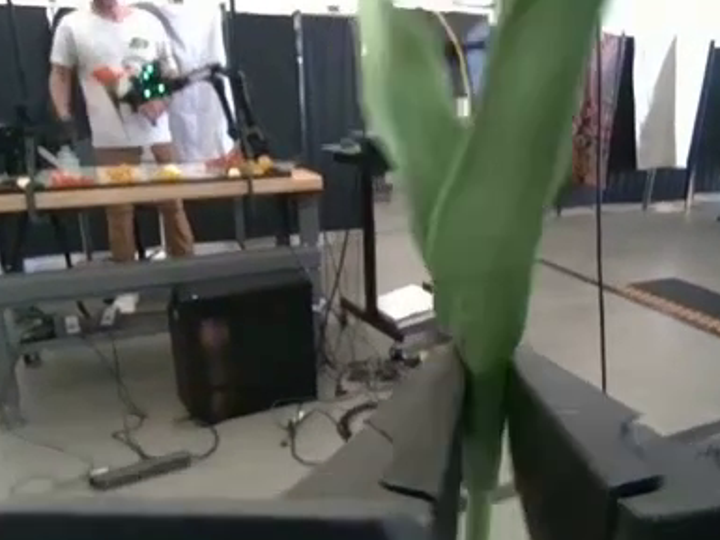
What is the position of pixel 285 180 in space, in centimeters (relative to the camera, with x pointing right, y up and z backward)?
(-27.5, 33.9, -234.8)

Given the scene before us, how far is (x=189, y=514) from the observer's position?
1.40 inches

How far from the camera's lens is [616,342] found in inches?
110.07

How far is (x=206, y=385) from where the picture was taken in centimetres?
230.9

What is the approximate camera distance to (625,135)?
5477mm

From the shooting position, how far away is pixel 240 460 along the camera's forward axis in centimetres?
208.8

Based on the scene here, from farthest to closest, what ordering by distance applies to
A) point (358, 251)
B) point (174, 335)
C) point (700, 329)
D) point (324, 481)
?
point (358, 251) > point (700, 329) > point (174, 335) > point (324, 481)

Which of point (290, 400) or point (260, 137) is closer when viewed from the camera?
point (290, 400)

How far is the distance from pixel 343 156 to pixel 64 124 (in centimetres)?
120.5

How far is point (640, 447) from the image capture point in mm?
65

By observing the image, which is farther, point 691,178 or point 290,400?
point 691,178

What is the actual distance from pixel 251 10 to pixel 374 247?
206.7 cm

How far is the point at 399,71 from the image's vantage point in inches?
3.95

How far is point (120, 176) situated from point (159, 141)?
1.524ft

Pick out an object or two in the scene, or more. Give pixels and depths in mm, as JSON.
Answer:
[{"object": "leaves", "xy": [477, 159], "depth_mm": 87}, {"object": "stem", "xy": [477, 441], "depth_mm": 96}]

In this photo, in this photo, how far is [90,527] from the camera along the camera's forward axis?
36 mm

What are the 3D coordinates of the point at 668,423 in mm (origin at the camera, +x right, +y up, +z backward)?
(1128, -561, -2091)

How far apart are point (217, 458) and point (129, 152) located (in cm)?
148.0
